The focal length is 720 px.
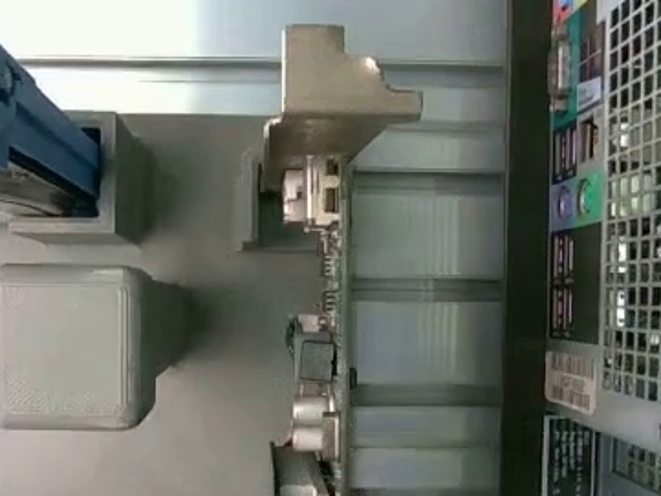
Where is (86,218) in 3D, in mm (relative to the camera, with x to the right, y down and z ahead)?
(-75, -9, 219)

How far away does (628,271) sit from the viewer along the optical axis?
20.6 cm

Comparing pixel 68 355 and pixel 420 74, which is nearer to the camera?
pixel 68 355

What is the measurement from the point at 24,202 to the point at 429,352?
0.154 meters

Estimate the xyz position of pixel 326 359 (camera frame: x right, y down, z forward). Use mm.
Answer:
(-1, 23, 149)

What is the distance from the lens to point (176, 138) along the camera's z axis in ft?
0.865

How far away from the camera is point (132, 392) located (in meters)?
0.120

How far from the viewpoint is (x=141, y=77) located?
0.883 feet

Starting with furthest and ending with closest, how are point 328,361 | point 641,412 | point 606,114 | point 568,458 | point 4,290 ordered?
point 568,458 → point 606,114 → point 641,412 → point 328,361 → point 4,290

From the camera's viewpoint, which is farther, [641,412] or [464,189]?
[464,189]

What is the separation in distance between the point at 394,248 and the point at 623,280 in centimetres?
8.6

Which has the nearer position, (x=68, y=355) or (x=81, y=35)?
(x=68, y=355)

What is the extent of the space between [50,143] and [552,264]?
16.9cm

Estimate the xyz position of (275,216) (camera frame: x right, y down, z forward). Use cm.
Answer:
(-1.9, -1.0, 24.3)

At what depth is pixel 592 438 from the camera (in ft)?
0.838

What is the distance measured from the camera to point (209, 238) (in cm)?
26.1

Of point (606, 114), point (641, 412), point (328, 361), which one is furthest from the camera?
point (606, 114)

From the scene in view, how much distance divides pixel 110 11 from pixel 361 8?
0.304 ft

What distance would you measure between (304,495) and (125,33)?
7.73 inches

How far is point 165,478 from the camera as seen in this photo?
0.254 m

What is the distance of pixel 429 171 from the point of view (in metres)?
0.275

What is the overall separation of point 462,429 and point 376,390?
1.39 inches

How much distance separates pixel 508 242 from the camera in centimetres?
25.8
